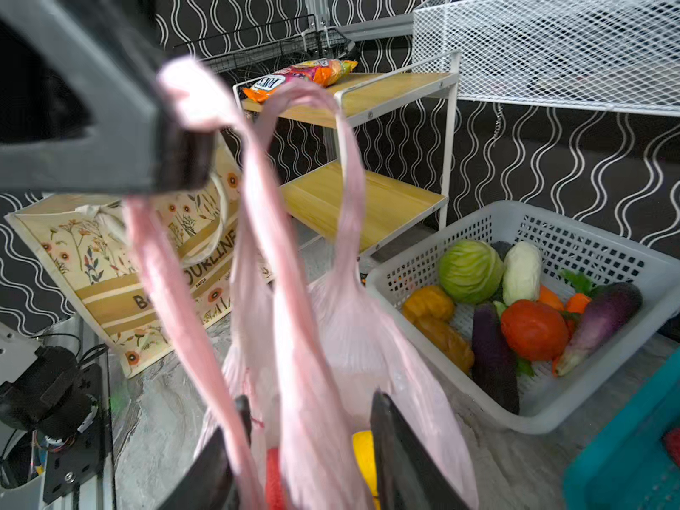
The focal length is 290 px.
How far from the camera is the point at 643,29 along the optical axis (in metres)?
0.273

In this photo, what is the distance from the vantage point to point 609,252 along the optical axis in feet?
1.540

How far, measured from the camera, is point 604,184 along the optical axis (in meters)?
0.461

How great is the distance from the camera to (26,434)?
1.328ft

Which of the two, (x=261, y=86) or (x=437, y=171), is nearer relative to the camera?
(x=261, y=86)

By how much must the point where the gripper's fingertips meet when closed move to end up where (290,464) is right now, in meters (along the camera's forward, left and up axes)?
(-0.019, 0.002, -0.004)

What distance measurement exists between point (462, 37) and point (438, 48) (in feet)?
0.113

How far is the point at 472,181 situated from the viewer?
0.617 meters

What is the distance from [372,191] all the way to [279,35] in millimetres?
452

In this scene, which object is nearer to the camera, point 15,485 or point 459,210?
point 15,485

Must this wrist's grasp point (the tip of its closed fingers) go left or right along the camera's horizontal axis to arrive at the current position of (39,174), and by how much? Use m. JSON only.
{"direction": "left", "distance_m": 0.050}

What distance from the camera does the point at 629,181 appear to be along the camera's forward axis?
441 millimetres

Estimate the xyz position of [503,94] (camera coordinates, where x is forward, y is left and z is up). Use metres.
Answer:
(0.371, -0.200, 0.186)

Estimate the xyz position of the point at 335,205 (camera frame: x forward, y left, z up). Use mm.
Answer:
(514, 12, 83)

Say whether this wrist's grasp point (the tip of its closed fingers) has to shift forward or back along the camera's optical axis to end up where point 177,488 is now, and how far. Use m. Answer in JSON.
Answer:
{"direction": "back", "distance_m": 0.036}

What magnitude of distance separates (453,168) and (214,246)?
513mm

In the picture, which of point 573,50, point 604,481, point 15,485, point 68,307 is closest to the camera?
point 604,481

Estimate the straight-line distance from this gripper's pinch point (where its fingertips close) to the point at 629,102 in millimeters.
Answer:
396

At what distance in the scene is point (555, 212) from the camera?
0.522m

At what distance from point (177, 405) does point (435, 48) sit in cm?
63.1

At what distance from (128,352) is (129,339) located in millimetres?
31

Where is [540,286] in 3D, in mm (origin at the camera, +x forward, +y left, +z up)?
(487, -313, -46)

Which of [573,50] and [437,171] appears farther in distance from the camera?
[437,171]

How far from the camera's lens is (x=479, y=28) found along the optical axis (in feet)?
1.179

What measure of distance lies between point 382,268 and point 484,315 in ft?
0.544

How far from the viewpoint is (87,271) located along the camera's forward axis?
0.387 meters

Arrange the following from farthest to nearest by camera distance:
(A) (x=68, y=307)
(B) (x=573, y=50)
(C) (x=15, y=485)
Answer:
1. (A) (x=68, y=307)
2. (C) (x=15, y=485)
3. (B) (x=573, y=50)
